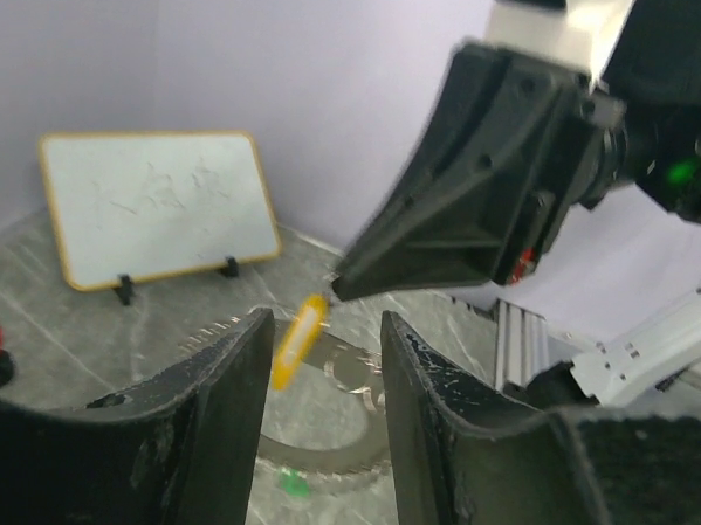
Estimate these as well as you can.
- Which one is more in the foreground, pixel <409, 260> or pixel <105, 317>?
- It's pixel <409, 260>.
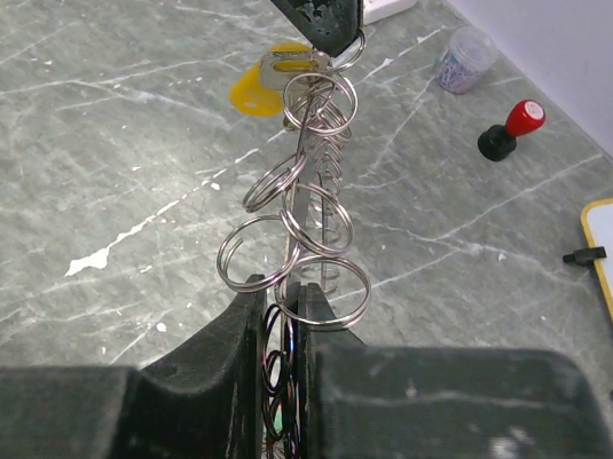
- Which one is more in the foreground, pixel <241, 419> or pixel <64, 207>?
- It's pixel <241, 419>.
